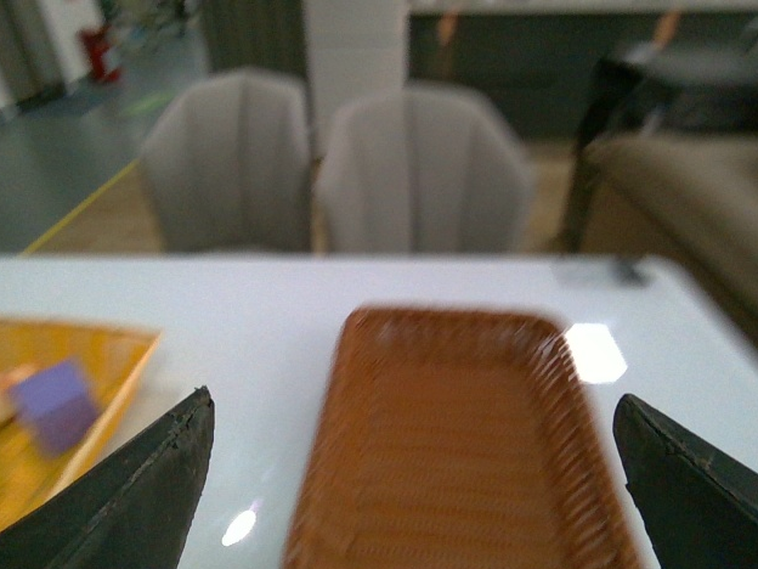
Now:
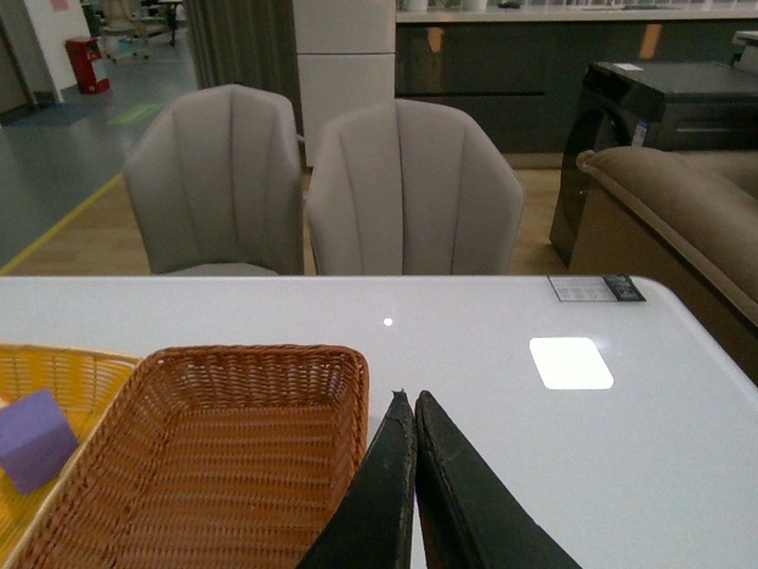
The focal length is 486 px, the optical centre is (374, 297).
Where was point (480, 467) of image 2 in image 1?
on the gripper
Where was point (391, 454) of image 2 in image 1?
on the gripper
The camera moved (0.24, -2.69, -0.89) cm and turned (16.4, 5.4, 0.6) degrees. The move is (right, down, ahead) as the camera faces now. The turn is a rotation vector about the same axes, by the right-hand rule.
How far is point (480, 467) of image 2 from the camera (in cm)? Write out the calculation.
Match in image 1: it moves with the camera, so can't triangulate
Depth by eye ≈ 7.6 cm
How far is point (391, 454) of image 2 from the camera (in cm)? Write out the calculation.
Match in image 1: it moves with the camera, so can't triangulate
Depth by eye ≈ 7.8 cm
